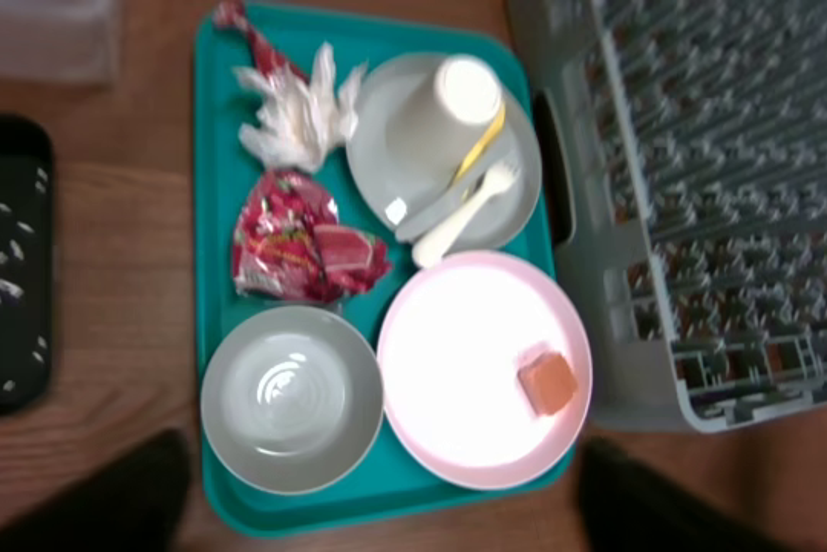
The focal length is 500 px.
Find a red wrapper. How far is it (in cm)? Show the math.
Pixel: (307, 259)
Edges: (234, 231), (385, 244)
Span in the image = √((385 - 234)² + (244 - 231)²) = 152 px
Actual span ≈ 11.2 cm
Distance from the camera = focal length · actual span / span in the image = 500 · 11.2 / 152 = 36.8 cm
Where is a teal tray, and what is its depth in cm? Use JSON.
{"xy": [388, 489], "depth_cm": 37.8}
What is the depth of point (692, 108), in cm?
51.6
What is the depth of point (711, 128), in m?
0.518
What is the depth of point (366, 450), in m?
0.331
